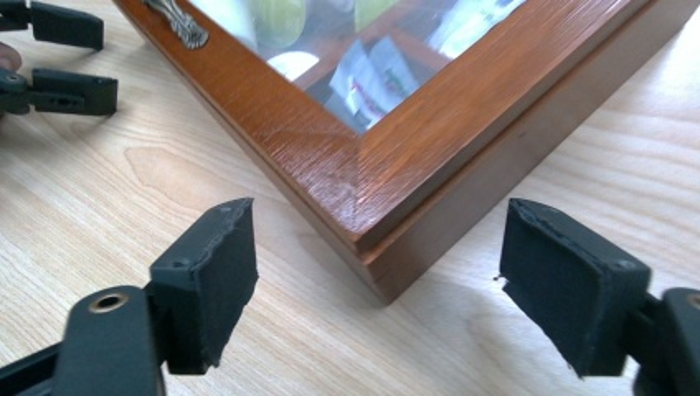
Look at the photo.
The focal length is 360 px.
(1) In the actual world, pixel (42,296) is how far from pixel (264,370)? No need to be exact.
Solution: approx 12 cm
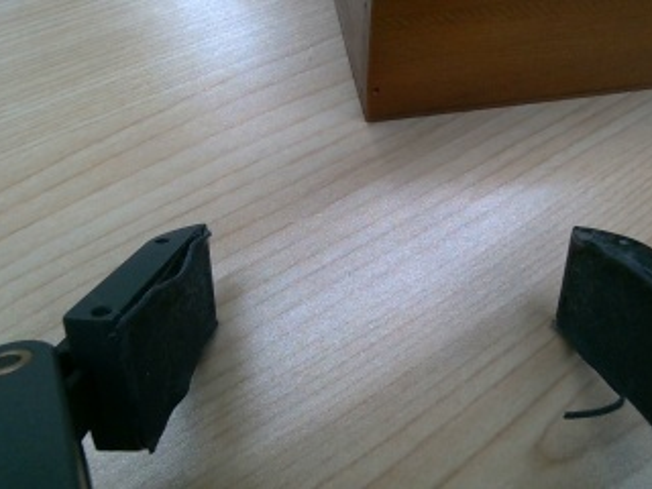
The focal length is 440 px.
(2) In the actual world, pixel (335,72) is how far from pixel (386,133)? No need to be exact.
Solution: approx 3 cm
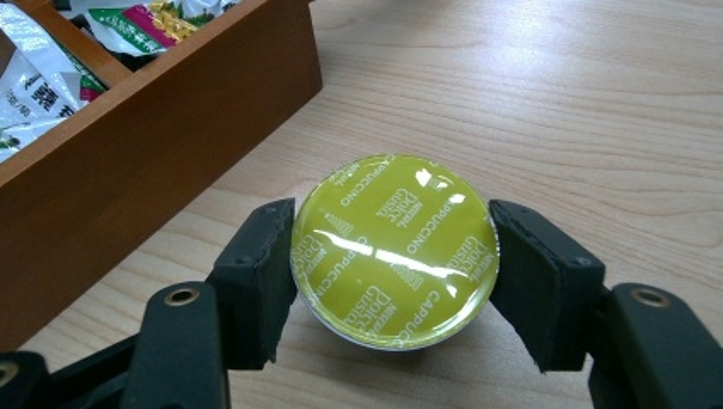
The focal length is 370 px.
(3) In the actual world, pixel (353,155) is how far from pixel (430,201)? No need to be exact.
Solution: approx 7 cm
